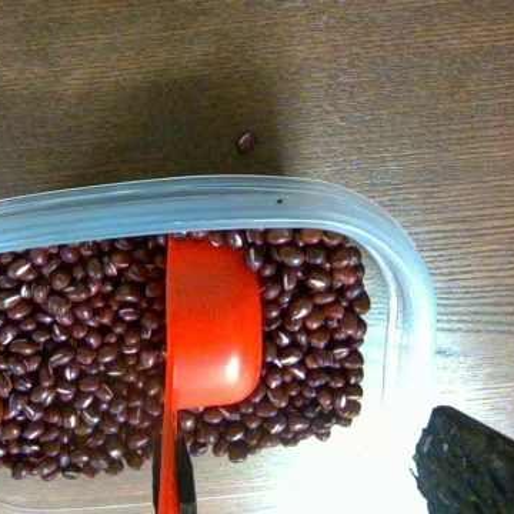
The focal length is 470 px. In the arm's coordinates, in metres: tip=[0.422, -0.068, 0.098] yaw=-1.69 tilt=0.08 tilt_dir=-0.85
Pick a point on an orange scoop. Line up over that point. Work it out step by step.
Orange scoop: pixel (213, 284)
Spot straight below the gripper: (196, 323)
Offset right in the picture ≈ 0.006 m
Offset up in the picture ≈ 0.010 m
Picture right, in the arm's axes = (cos(yaw), sin(yaw)) = (cos(-1.69), sin(-1.69)) = (-0.119, -0.993)
Picture up, in the arm's axes = (-sin(yaw), cos(yaw)) = (0.993, -0.119)
Move = offset right × picture right + offset up × picture up = 0.006 × (-0.119, -0.993) + 0.010 × (0.993, -0.119) = (0.009, -0.007) m
Target = tip + move = (0.422, -0.068) + (0.009, -0.007) = (0.431, -0.075) m
Length of the move = √(0.009² + (-0.007)²) = 0.011 m
Lined up to begin with (within 0.02 m)? 0.011 < 0.02, so yes
